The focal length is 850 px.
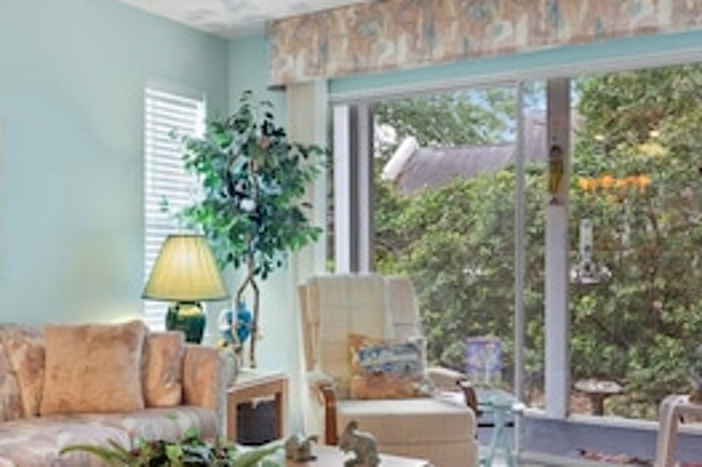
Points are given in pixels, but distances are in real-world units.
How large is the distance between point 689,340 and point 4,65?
3.82 meters

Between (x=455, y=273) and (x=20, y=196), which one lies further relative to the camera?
(x=455, y=273)

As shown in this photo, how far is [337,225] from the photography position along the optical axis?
18.7 ft

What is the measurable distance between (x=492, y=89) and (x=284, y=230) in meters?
1.49

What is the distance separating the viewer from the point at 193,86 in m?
5.51

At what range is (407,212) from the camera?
5557 millimetres

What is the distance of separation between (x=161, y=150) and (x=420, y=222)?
1.68 meters

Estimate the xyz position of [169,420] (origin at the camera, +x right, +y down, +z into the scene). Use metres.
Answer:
(-0.82, 0.85, 3.71)

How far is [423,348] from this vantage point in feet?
15.3

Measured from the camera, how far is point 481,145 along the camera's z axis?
534 centimetres

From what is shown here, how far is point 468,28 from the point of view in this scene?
4.90m

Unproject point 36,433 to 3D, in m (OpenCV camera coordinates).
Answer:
(-1.27, 0.80, 3.20)

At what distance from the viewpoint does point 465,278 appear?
534 cm

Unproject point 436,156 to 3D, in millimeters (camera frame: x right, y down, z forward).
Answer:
(496, -465, 5501)

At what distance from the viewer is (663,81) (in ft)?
16.1

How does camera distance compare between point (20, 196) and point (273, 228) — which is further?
point (273, 228)

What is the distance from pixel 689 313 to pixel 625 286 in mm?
339

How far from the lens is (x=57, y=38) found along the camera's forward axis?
14.6 ft

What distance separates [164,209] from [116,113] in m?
0.66

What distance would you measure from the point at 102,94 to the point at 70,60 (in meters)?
0.29
